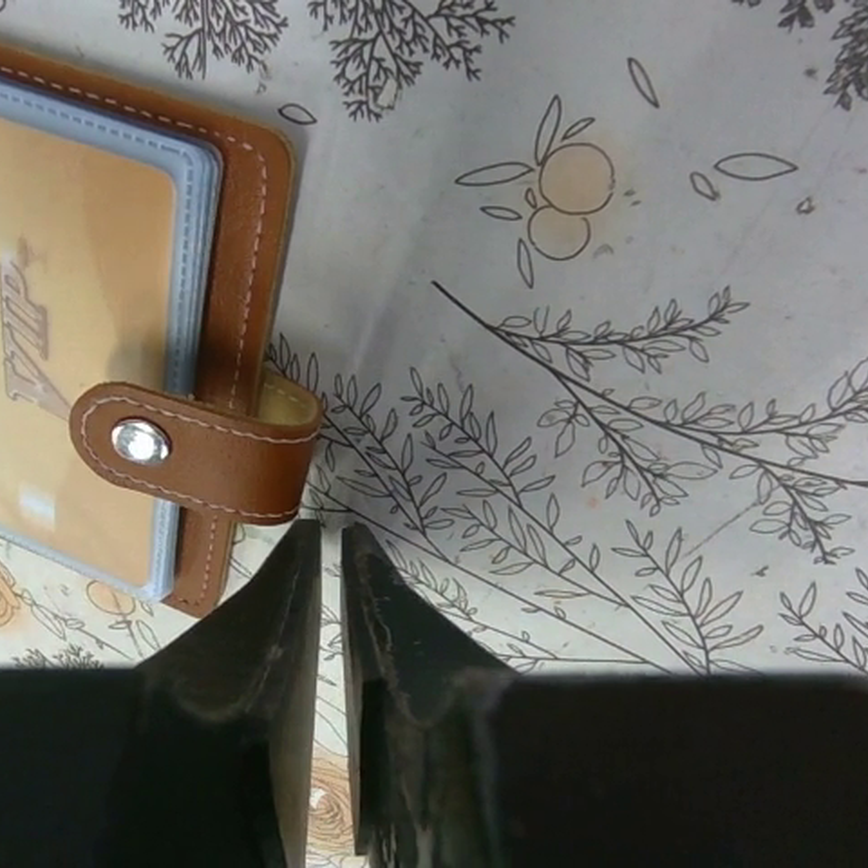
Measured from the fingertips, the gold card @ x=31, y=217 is 7.7 cm away.
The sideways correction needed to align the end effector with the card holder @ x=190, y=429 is 2.2 cm left.
